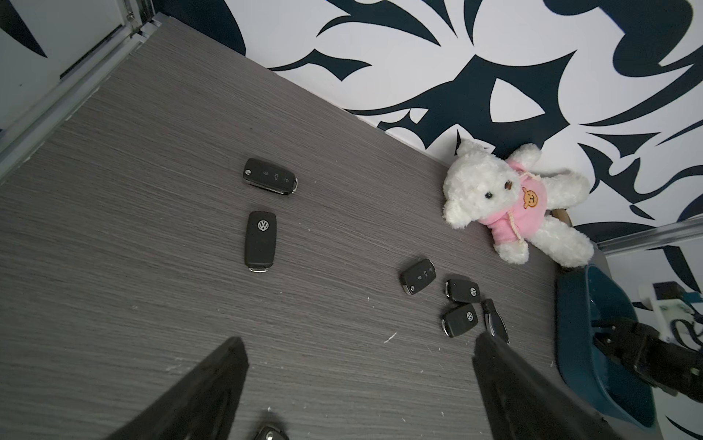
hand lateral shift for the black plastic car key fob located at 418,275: Right: 9 centimetres
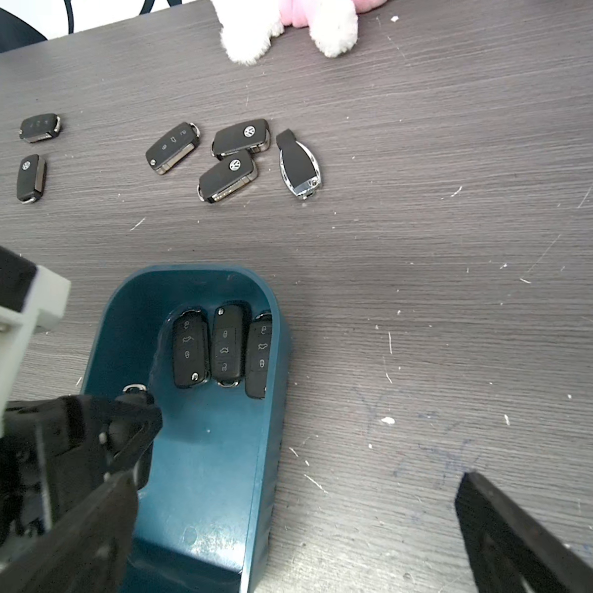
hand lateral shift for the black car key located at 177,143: Left: 15 centimetres
